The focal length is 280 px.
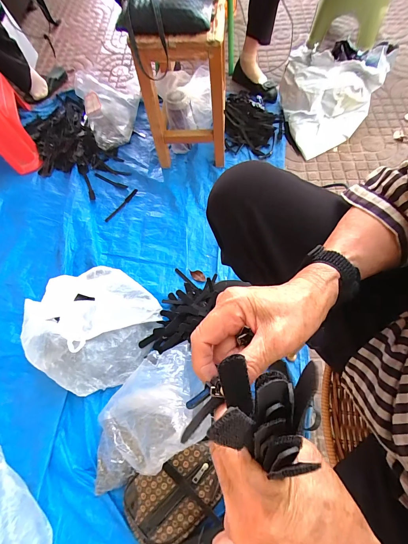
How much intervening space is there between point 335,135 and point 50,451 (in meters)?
1.184

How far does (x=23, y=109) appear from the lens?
40.11 inches

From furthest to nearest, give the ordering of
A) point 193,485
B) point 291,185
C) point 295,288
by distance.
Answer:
point 193,485 → point 291,185 → point 295,288

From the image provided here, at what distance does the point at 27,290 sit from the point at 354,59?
1195 millimetres

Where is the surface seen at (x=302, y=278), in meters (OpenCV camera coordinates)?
(0.088, 0.006, 0.248)

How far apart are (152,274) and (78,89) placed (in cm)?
72.3

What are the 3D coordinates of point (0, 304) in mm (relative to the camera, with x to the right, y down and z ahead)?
(-558, 88, 762)

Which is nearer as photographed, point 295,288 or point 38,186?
point 295,288

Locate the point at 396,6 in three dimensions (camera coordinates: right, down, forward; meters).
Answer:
(0.742, -1.022, 1.072)

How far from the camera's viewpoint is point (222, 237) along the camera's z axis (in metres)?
0.410

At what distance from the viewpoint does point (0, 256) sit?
32.30 inches

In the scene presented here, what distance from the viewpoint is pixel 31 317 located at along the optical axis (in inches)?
24.20

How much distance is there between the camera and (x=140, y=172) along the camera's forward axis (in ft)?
3.072

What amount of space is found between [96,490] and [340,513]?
0.594 metres

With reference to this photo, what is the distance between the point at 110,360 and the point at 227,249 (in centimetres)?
41.4

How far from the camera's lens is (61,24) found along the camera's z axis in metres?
1.286

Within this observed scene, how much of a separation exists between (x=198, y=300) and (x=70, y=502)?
505mm

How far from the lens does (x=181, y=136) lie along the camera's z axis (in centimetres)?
84.1

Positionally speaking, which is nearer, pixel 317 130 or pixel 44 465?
pixel 44 465

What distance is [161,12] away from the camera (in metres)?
0.578

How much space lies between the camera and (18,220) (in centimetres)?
86.2

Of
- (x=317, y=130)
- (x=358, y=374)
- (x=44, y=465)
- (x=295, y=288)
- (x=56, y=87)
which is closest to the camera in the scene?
(x=295, y=288)

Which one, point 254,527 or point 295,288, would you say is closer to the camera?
point 254,527
